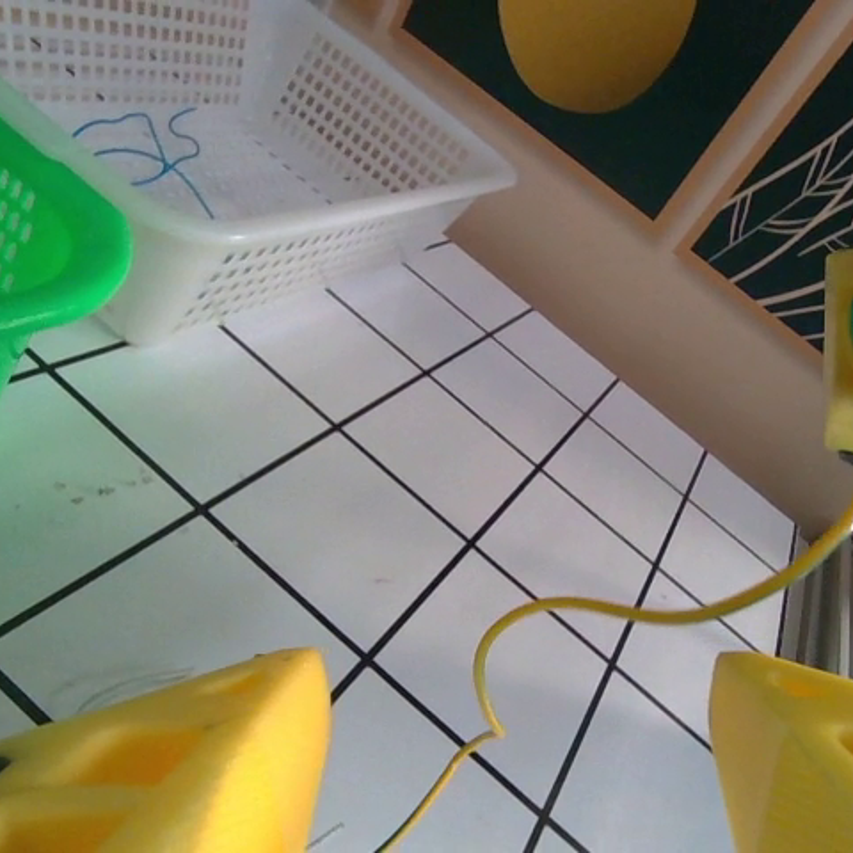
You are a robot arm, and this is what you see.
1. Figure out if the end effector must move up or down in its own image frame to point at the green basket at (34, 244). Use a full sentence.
In the wrist camera image, pointing straight at the green basket requires the gripper to move up.
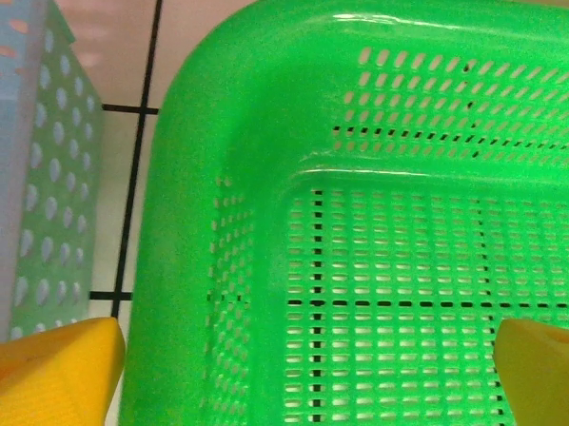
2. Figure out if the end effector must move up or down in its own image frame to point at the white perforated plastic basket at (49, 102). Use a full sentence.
In the wrist camera image, pointing straight at the white perforated plastic basket at (49, 102) requires the gripper to move up.
